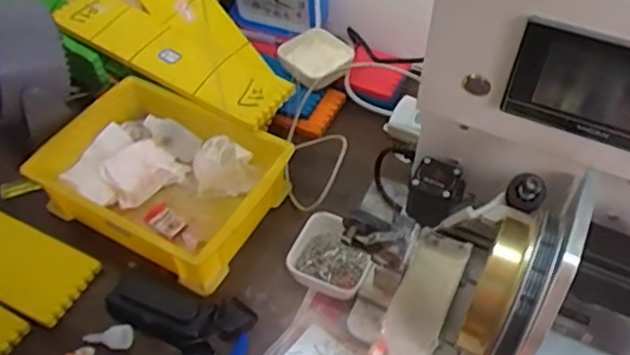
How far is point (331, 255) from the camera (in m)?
0.602
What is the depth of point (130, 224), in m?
0.620
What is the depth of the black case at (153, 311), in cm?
57.3
